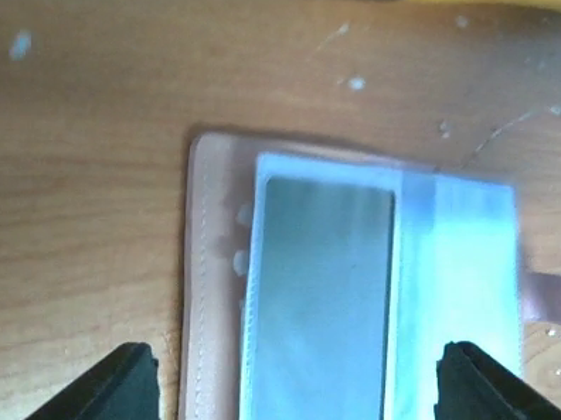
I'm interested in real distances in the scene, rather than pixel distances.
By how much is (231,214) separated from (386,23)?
0.09m

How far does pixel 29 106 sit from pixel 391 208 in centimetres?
11.0

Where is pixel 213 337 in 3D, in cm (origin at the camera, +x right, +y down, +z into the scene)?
(-1.7, 3.3, 14.7)

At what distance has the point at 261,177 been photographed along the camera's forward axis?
0.15 meters

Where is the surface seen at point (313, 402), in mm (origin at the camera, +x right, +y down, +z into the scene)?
(9, 54, 159)

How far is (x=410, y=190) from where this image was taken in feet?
0.61

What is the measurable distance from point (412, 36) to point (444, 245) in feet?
0.25

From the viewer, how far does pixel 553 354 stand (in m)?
0.26

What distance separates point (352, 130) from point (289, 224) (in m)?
0.05

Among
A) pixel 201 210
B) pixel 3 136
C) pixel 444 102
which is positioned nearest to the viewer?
pixel 3 136

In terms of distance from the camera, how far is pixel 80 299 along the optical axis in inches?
5.11

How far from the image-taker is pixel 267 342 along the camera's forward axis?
0.15 meters

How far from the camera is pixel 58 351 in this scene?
12.7 cm

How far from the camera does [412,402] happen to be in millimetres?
187

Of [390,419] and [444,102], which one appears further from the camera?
[444,102]

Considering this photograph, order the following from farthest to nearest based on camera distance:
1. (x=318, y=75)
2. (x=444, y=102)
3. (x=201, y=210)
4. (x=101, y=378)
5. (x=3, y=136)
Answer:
(x=444, y=102) → (x=318, y=75) → (x=201, y=210) → (x=3, y=136) → (x=101, y=378)

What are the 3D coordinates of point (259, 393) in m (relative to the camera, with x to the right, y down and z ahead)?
(-0.005, 0.048, 0.149)

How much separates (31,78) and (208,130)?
0.151 ft

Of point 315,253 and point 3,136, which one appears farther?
point 315,253

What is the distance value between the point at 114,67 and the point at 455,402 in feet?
0.34

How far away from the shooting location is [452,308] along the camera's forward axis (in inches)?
7.89

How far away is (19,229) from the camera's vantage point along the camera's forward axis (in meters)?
0.12

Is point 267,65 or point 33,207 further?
point 267,65
